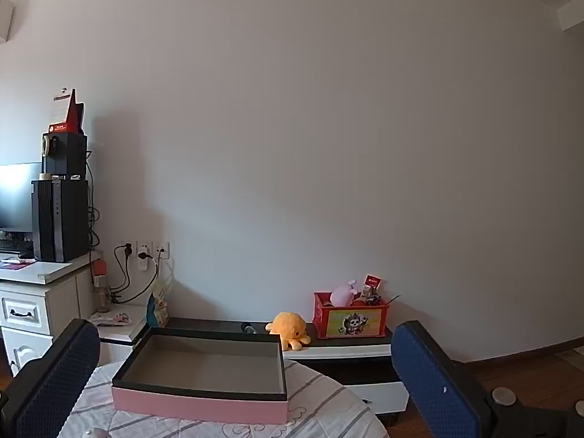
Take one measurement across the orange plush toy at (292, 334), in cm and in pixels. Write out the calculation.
Real size ≈ 18.6 cm
Opposite edges: (276, 315), (304, 347)
Apparent size = √((304 − 276)² + (347 − 315)²) = 43 px
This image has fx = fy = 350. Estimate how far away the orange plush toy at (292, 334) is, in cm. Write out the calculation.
Depth = focal length × real size / apparent size = 350 × 18.6 / 43 = 151.4 cm
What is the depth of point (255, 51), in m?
1.650
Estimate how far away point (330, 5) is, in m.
1.613
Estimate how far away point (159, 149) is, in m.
1.697
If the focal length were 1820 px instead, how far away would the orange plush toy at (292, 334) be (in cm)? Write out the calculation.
Depth = focal length × real size / apparent size = 1820 × 18.6 / 43 = 787.3 cm
